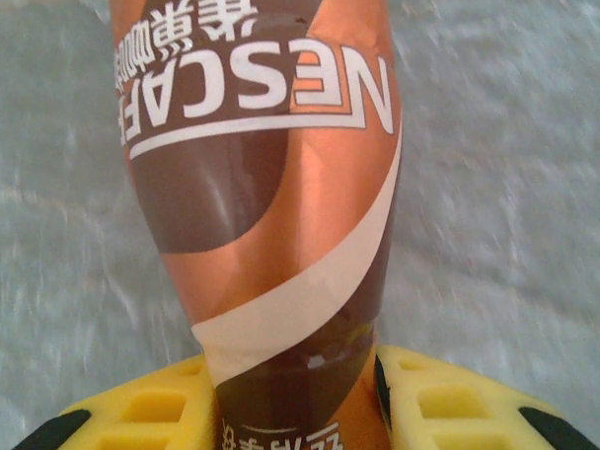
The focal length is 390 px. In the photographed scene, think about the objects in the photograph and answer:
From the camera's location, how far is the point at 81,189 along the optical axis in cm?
11.0

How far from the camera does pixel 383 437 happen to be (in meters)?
0.077

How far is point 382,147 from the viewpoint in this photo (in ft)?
0.209

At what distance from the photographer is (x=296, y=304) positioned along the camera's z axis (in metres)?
0.060

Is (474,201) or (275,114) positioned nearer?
(275,114)

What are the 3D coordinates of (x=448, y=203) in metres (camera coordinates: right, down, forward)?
(0.044, -0.006, 0.114)

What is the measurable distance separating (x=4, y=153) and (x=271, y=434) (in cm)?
10.7

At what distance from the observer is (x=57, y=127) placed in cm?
11.1

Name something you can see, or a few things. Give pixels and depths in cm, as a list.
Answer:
- brown bottle (263,181): 5.7 cm

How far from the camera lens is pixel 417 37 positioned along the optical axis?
0.117 m

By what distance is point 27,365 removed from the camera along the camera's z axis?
4.17 inches

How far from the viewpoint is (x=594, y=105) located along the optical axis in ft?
0.390

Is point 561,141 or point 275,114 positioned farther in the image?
point 561,141

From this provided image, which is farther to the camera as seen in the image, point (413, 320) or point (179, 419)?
point (413, 320)

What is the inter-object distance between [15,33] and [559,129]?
0.541 feet

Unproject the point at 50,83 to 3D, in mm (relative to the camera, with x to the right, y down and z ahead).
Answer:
(-73, -41, 111)

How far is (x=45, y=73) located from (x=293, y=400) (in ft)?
0.373
